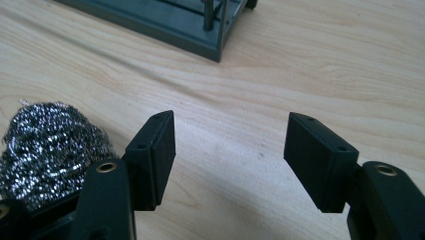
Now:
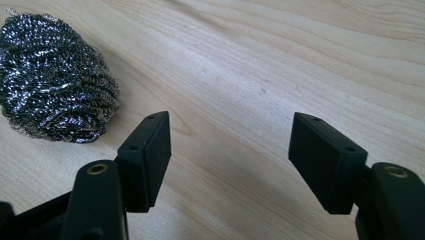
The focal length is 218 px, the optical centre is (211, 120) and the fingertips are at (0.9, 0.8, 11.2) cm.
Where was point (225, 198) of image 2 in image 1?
out of view
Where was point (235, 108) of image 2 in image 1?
[237, 174]
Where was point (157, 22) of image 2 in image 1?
[156, 101]
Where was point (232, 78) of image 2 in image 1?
[230, 146]
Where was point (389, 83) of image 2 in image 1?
[369, 137]
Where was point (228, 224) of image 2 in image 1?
out of view
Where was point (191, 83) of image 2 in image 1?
[192, 154]
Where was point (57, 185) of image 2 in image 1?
out of view
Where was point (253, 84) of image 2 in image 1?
[250, 149]
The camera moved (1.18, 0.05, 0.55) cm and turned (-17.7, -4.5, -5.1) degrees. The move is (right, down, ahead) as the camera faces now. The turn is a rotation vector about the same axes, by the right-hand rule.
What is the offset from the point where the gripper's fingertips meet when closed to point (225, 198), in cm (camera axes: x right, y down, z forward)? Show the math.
Match in image 1: out of view, so can't triangulate
Depth ≈ 12.4 cm
Right of the camera = (x − centre x) × depth ÷ focal length = (225 − 211) × 12.4 ÷ 218 = 0.8 cm
Down from the camera = (y − centre y) × depth ÷ focal length = (198 − 120) × 12.4 ÷ 218 = 4.4 cm
From the fingertips = (right, down, depth) − fingertips = (0.8, 4.4, 12.4) − (0.9, 0.8, 11.2) = (-0.1, 3.6, 1.2) cm
Between the fingers? no
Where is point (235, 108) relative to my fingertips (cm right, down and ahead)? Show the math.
Match in image 1: (237, 174)
Lens distortion: small
With the camera's turn undone = (237, 174) rotated by (17.7, 4.5, 5.1) degrees = (252, 109)
Disparity in x = 252 − 235 = 17 px
Pixels from centre = 252 − 211 = 41 px
Depth = (focal length × move right − pixels from centre × move ahead) ÷ disparity = (218 × 1.18 − 41 × 0.55) ÷ 17 = (257.24 − 22.55) ÷ 17 = 234.69 ÷ 17 = 13.8 cm
Right of the camera = (x − centre x) × depth ÷ focal length = (235 − 211) × 13.8 ÷ 218 = 1.5 cm
Down from the camera = (y − centre y) × depth ÷ focal length = (108 − 120) × 13.8 ÷ 218 = -0.8 cm
From the fingertips = (right, down, depth) − fingertips = (1.5, -0.8, 13.8) − (0.9, 0.8, 11.2) = (0.6, -1.6, 2.6) cm
Between the fingers? no
